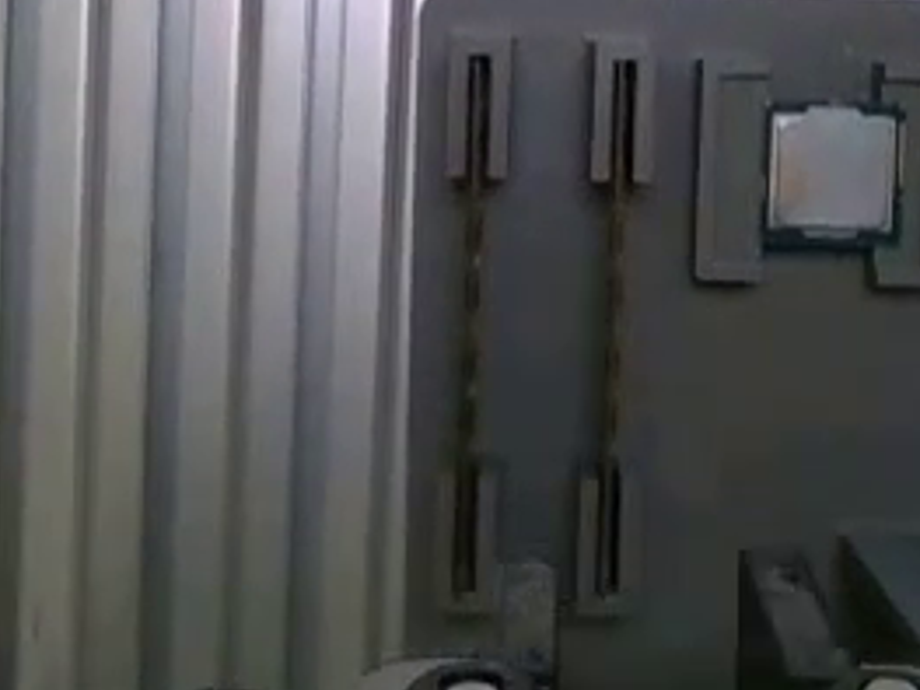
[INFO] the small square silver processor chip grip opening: 0.03 metres
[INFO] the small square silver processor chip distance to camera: 0.35 metres
